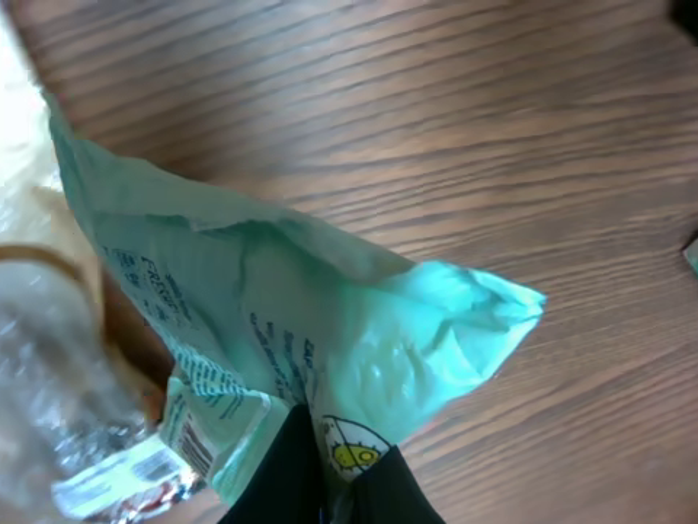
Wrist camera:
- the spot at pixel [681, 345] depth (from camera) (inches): 12.0
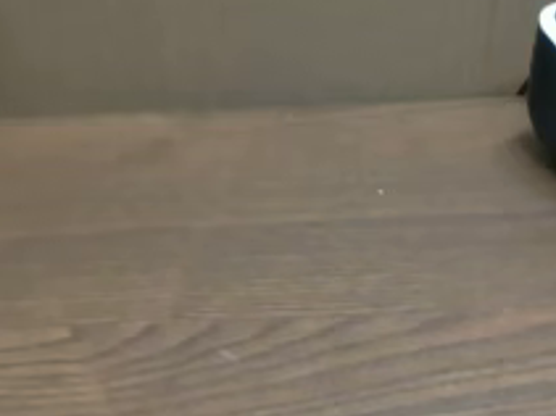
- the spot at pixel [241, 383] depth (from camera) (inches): 14.3
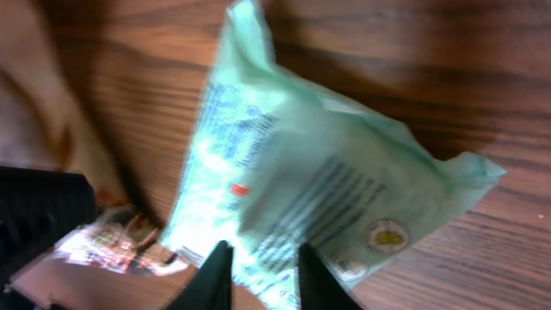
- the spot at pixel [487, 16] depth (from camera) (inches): 2.5
